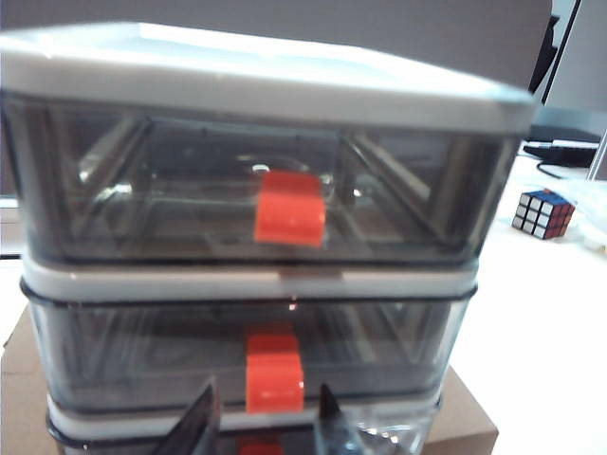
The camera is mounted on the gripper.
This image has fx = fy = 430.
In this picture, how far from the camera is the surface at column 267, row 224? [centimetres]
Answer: 9.8 centimetres
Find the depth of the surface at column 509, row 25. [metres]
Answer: 0.602 metres
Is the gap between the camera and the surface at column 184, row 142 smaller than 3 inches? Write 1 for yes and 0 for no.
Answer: 0
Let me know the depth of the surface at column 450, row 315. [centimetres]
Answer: 13.8 centimetres
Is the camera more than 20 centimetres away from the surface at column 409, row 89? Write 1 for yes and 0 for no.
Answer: 0
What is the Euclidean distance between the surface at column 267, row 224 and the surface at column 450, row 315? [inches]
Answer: 2.9 inches
